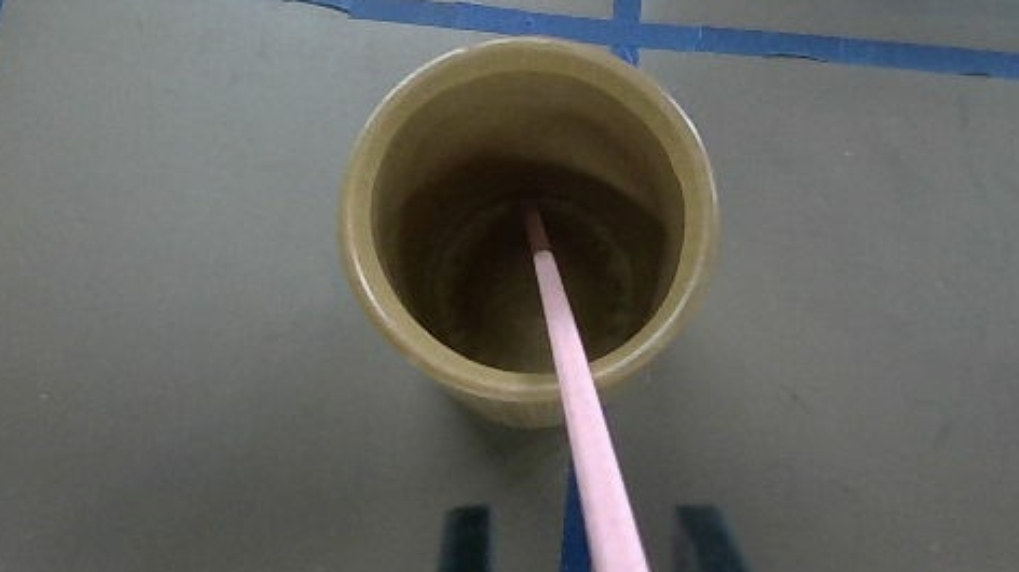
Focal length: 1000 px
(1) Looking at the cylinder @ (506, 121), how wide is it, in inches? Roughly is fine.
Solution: About 3 in
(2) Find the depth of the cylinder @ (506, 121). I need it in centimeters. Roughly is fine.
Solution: About 25 cm
